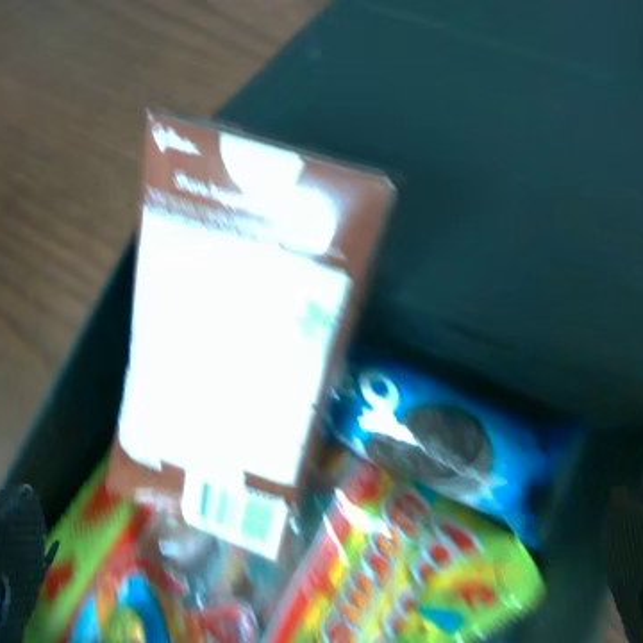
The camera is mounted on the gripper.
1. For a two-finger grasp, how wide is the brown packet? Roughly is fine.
around 70mm
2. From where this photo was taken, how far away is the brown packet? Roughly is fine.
around 166mm
